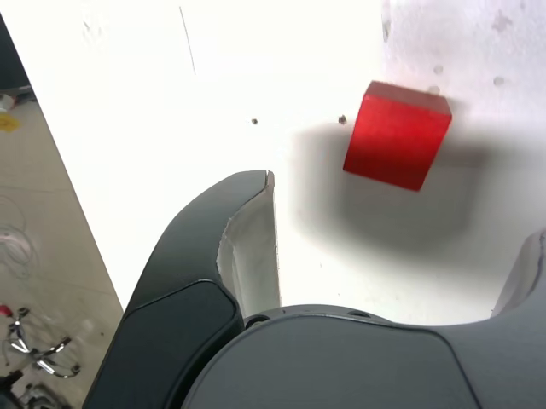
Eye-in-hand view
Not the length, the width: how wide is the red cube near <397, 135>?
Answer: I'd put it at 4.0 cm.
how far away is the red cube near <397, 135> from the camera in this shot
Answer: It's 15.8 cm away.
